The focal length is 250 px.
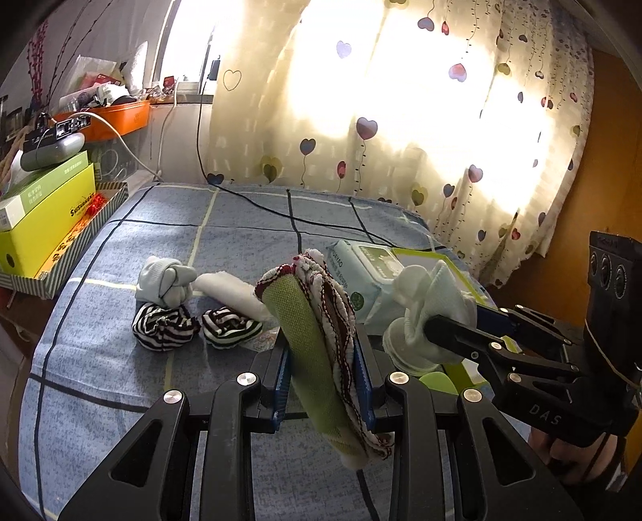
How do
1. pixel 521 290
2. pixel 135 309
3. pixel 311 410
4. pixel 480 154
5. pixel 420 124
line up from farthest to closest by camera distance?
pixel 521 290, pixel 480 154, pixel 420 124, pixel 135 309, pixel 311 410

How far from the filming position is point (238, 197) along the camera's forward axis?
0.505m

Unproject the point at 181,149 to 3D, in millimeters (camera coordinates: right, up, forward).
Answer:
(-381, 332, 546)

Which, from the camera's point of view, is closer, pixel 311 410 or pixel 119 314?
pixel 311 410

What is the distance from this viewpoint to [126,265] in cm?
27.4

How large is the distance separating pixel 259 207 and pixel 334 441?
47.2cm

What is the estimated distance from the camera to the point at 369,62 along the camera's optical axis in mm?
472

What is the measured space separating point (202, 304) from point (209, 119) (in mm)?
495

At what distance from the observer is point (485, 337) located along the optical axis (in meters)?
0.115

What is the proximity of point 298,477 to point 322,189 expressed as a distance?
0.632 meters

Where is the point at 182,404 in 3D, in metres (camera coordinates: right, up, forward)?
(-0.043, -0.043, 0.061)

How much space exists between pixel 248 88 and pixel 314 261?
507 mm

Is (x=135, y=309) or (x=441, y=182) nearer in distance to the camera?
(x=135, y=309)

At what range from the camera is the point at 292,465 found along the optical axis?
163mm

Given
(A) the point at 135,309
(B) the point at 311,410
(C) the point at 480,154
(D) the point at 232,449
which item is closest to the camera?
(D) the point at 232,449

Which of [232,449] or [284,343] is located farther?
[284,343]

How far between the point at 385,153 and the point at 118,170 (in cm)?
72.4

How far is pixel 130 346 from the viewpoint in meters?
0.196

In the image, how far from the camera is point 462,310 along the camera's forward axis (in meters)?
0.138

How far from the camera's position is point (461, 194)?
75.9 centimetres

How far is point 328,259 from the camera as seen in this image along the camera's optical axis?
388 millimetres

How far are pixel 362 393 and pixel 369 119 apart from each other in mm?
687

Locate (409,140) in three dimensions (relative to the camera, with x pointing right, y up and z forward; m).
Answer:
(0.261, 0.369, 0.605)
